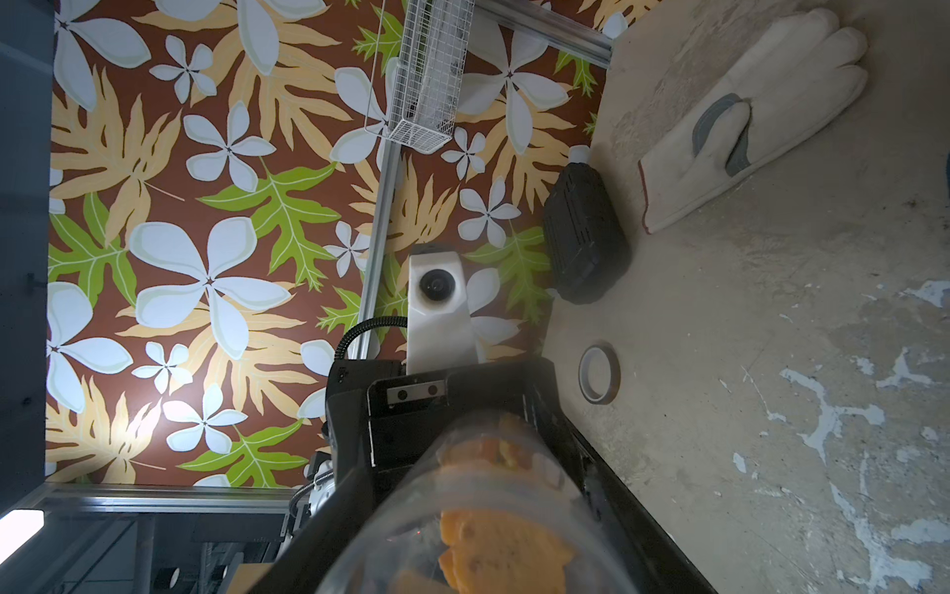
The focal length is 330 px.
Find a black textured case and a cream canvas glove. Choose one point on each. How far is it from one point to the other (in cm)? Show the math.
Black textured case: pixel (589, 248), depth ≈ 53.8 cm
Cream canvas glove: pixel (793, 81), depth ≈ 33.2 cm
Offset in the image plane ≈ 18.5 cm
Depth offset = 53.8 - 33.2 = 20.6 cm
Straight-line distance = √(offset in the image plane² + depth offset²) = √(18.5² + 20.6²) = 27.7 cm
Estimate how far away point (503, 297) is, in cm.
78.7
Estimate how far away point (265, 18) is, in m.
0.580
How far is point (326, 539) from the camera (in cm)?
6.8
